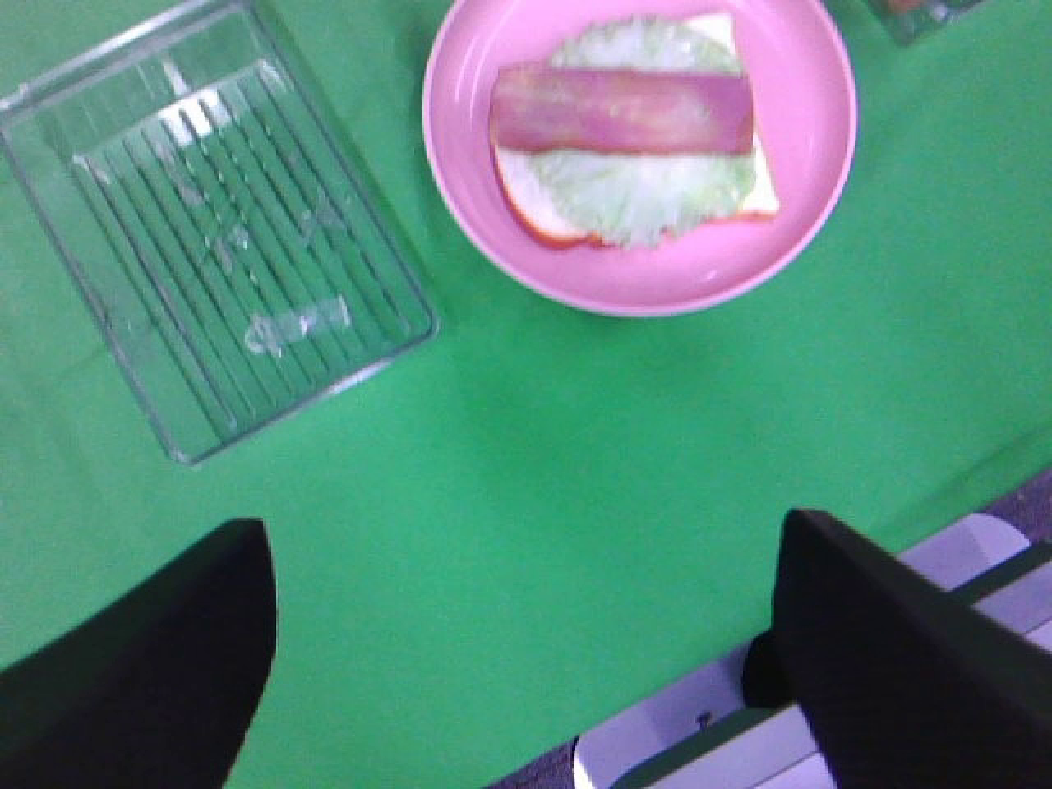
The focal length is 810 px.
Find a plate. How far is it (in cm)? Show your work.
Pixel: (791, 45)
Edge pixels: (429, 158), (850, 158)
Span in pixels = 850 - 429 = 421 px
True span ≈ 20.1 cm
Depth = focal length * true span / span in pixels = 810 * 20.1 / 421 = 38.7 cm
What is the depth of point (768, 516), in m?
0.407
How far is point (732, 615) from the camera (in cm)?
40.3
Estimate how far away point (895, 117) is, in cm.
42.6
